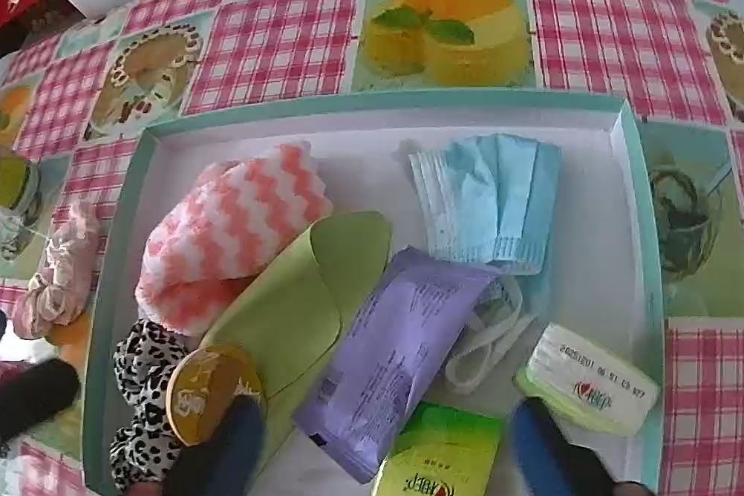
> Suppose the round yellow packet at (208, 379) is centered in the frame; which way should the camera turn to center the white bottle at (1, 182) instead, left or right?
Left
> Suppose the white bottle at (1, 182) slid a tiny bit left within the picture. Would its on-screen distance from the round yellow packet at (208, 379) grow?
Yes
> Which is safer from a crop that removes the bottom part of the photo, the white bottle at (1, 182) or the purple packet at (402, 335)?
The white bottle
